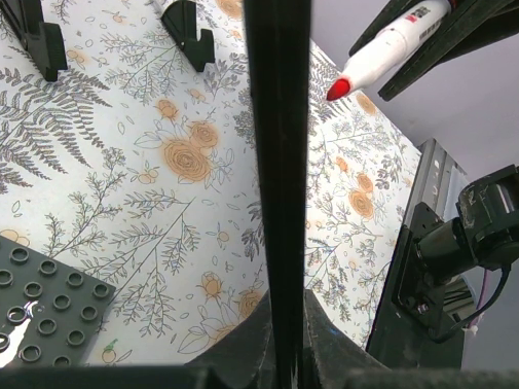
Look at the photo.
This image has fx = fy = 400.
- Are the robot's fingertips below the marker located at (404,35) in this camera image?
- Yes.
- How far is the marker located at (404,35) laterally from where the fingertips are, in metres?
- It's 0.029 m to the right.
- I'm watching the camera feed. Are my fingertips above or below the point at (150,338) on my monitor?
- The fingertips appear above the point at (150,338) in the photo.
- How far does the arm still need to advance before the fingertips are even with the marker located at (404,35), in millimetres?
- It's 27 mm.
